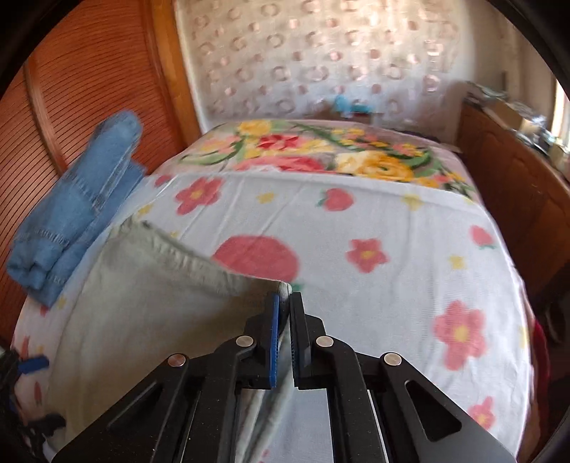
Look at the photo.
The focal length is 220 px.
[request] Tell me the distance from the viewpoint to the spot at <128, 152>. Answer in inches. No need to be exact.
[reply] 10 inches
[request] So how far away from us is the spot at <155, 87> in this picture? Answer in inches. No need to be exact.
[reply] 29 inches
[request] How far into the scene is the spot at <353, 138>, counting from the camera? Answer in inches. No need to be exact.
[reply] 36 inches
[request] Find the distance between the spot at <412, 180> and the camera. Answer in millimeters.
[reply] 653 millimeters
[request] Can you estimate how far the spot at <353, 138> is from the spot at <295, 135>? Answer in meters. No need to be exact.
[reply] 0.27 meters
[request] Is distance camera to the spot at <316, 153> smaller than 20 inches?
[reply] no
